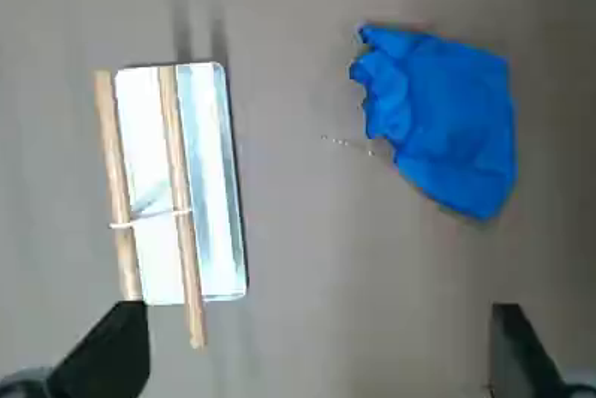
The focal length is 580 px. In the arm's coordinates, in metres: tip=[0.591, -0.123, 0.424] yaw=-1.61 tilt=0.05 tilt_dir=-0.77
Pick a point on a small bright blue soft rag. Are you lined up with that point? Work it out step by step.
Small bright blue soft rag: pixel (441, 118)
Where the gripper would land: (339, 134)
Offset right in the picture ≈ 0.096 m
Offset up in the picture ≈ 0.018 m
Picture right, in the arm's axes = (cos(yaw), sin(yaw)) = (cos(-1.61), sin(-1.61)) = (-0.039, -0.999)
Picture up, in the arm's axes = (-sin(yaw), cos(yaw)) = (0.999, -0.039)
Move = offset right * picture right + offset up * picture up = 0.096 * (-0.039, -0.999) + 0.018 * (0.999, -0.039) = (0.014, -0.097) m
Goal = tip + move = (0.591, -0.123) + (0.014, -0.097) = (0.605, -0.220) m
Distance to move = sqrt(0.014^2 + (-0.097)^2) = 0.098 m
Lined up (within 0.02 m)? 0.098 >= 0.02, so no
